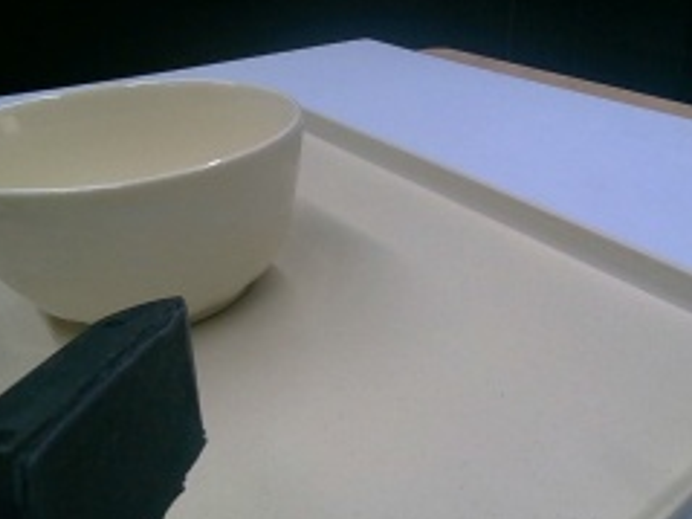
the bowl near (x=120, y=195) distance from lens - 18.0 cm
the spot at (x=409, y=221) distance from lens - 29.2 cm
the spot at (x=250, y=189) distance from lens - 20.1 cm
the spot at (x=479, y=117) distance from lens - 43.4 cm
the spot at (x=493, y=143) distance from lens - 38.6 cm
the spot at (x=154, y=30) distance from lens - 98.5 cm
